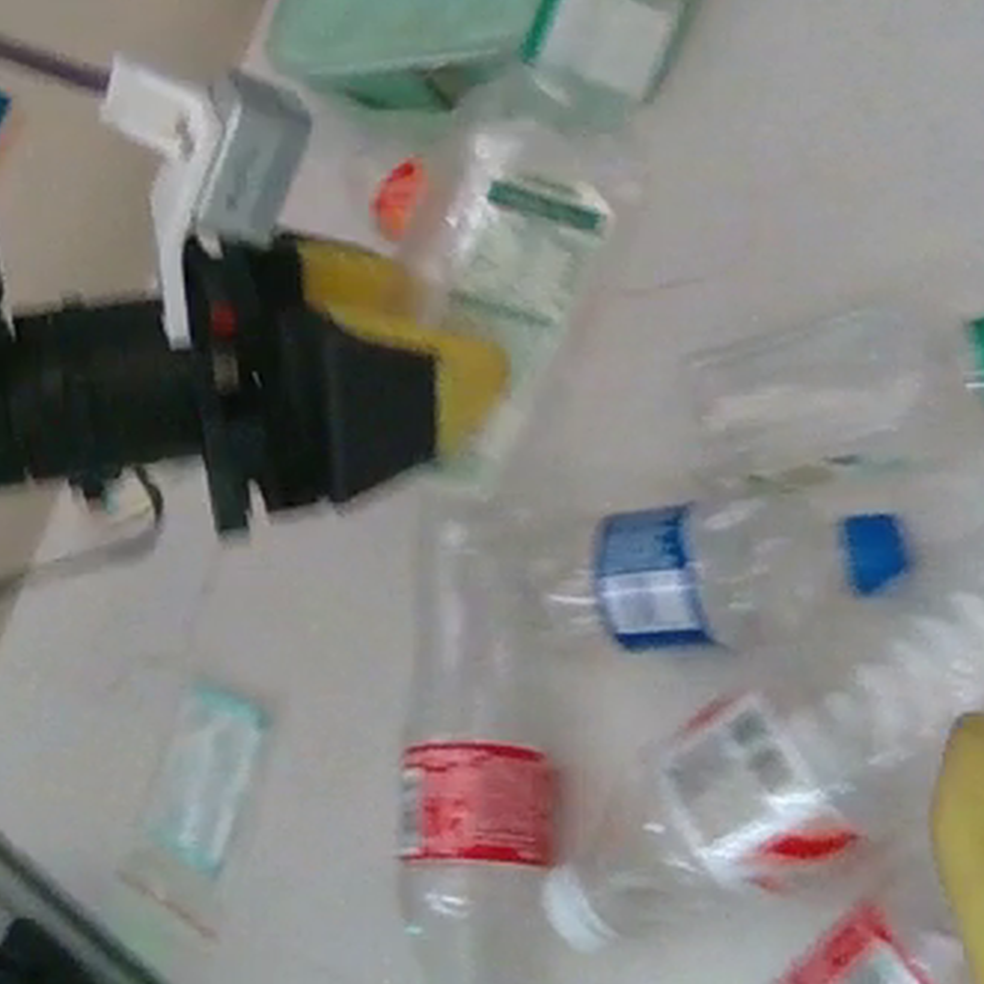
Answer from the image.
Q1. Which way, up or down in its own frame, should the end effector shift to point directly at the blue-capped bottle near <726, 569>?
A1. down

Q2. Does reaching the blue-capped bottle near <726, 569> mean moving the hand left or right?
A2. right

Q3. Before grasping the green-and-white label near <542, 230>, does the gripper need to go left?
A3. no

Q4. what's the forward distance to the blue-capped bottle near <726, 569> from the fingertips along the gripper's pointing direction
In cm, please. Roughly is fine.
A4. 29

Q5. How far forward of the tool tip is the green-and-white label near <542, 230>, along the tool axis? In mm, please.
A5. 287

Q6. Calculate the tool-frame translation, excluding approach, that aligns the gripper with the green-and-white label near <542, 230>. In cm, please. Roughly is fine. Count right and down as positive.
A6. [5, 6]

